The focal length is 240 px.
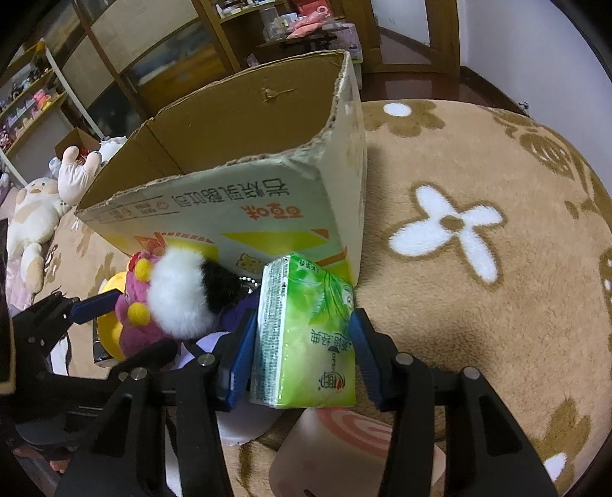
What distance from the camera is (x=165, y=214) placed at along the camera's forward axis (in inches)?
4.18

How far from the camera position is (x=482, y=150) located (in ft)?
0.562

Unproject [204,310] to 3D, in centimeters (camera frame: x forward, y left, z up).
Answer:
(13.0, 6.0, -3.4)

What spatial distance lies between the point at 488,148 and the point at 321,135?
0.733 feet

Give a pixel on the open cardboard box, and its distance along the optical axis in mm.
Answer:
[237,115], 193 mm

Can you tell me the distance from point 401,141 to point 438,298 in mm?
162

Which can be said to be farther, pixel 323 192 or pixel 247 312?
pixel 247 312

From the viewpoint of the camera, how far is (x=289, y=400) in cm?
7.9

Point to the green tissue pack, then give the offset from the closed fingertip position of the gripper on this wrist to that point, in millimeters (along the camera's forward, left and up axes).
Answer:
(306, 337), offset (-33, 1, 1)

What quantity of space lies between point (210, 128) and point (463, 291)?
0.268m

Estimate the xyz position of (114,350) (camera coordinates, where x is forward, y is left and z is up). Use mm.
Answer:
(145, 169, -85)

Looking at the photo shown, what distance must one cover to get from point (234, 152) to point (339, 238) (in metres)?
0.196

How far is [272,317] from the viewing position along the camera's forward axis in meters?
0.102

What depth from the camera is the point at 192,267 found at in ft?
0.429

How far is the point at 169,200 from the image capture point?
94mm

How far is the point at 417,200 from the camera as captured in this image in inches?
6.60

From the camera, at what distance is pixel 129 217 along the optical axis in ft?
0.385

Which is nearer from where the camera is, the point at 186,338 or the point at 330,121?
the point at 330,121

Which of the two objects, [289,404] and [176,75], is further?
[176,75]
